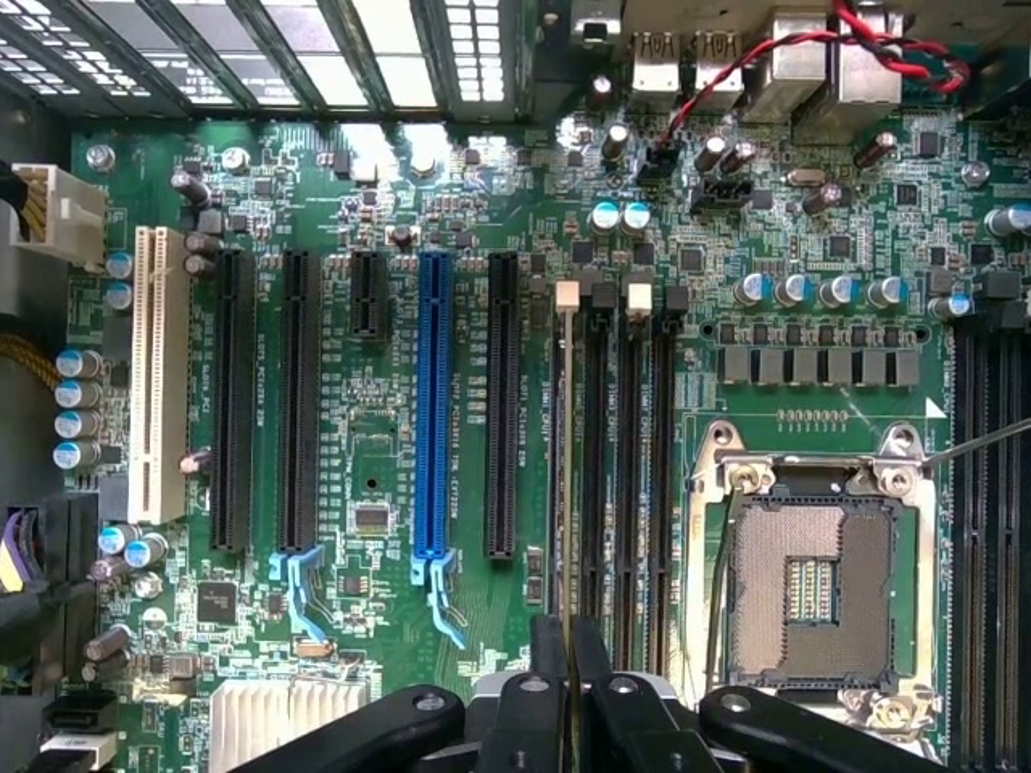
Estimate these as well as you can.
Side to side, the width of the CPU socket is about 5 centimeters.
Looking through the camera, the ram is about 19 centimeters away.
